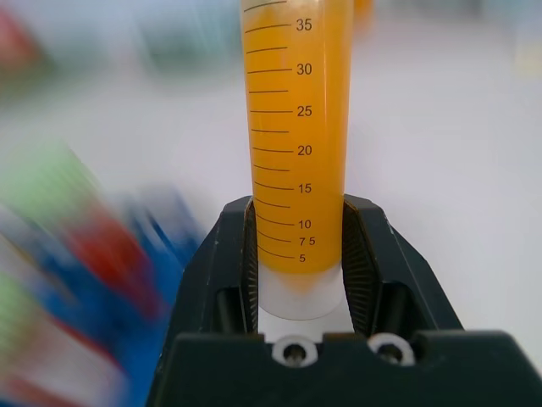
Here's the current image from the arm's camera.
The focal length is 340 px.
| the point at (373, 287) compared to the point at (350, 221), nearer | the point at (373, 287) |
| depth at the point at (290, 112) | 0.079 meters |
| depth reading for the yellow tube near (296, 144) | 0.080 meters |
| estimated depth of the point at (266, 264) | 0.098 meters |
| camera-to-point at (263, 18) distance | 0.075 meters |
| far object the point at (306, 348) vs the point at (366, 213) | the point at (366, 213) |
